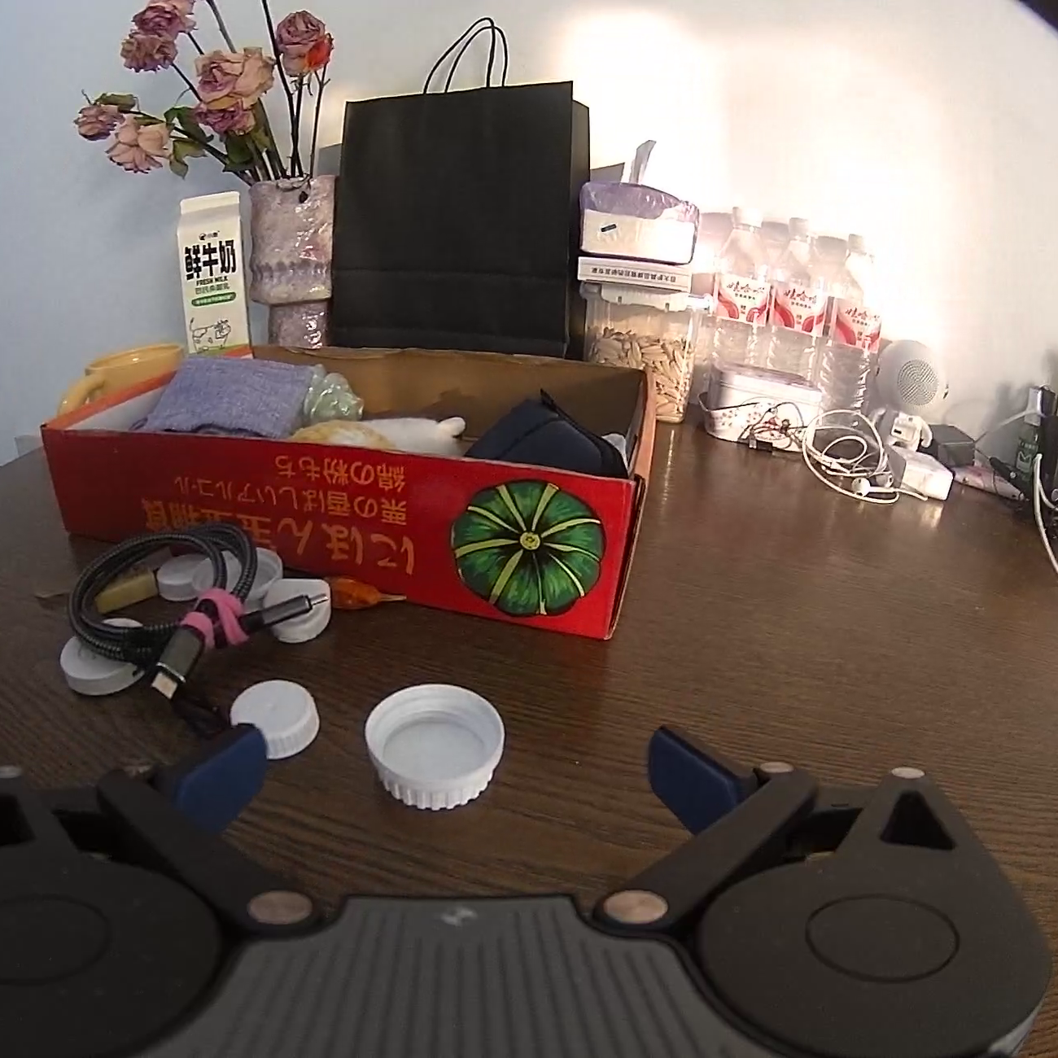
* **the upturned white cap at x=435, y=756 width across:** 4.2cm
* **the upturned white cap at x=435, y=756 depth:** 17.9cm
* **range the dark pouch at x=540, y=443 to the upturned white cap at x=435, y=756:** 16.7cm
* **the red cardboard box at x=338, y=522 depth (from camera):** 25.3cm
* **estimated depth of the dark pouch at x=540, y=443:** 28.5cm
